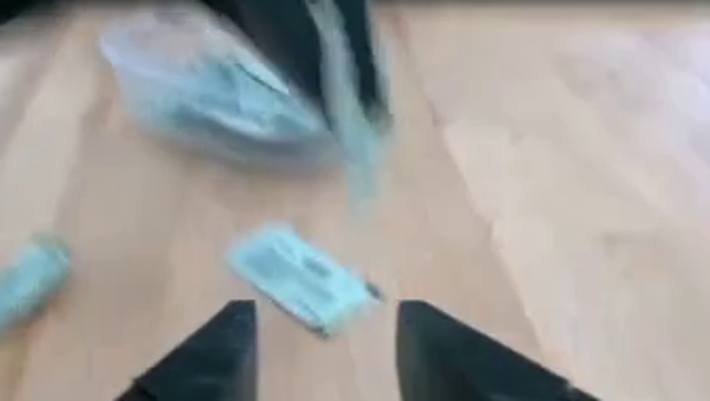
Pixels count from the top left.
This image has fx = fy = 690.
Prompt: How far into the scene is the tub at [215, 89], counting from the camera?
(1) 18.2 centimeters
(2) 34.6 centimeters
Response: 2

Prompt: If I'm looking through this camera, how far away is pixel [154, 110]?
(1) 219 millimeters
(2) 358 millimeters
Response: 2

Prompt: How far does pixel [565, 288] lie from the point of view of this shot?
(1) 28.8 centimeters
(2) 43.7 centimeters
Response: 1

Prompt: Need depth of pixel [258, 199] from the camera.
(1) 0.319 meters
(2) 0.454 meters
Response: 1

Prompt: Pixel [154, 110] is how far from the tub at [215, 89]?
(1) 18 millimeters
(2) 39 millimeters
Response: 2

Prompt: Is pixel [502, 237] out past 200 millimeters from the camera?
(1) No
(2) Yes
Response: 2

